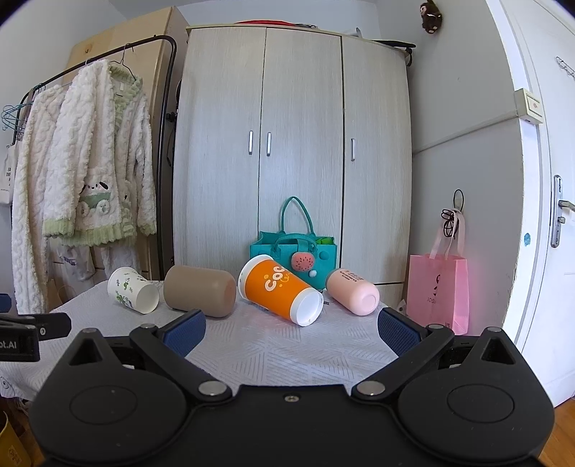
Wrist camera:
The orange cup at (280, 290) lies at roughly four hundred three millimetres from the camera.
A string stretched from the pink gift bag at (437, 291) to the orange cup at (280, 290) would measure seven hundred eight millimetres.
The pink cup at (352, 291) sits four hundred thirty-three millimetres from the camera.
The depth of the tan cup at (199, 290) is three hundred eighty-seven millimetres.
The range offset of the pink gift bag at (437, 291) beyond the surface at (94, 143) is two hundred thirty-four millimetres.
Relative to the camera, the surface at (391, 112) sits at a depth of one thousand sixty-seven millimetres.
The estimated depth of the surface at (180, 371) from the camera is sixty-one millimetres.
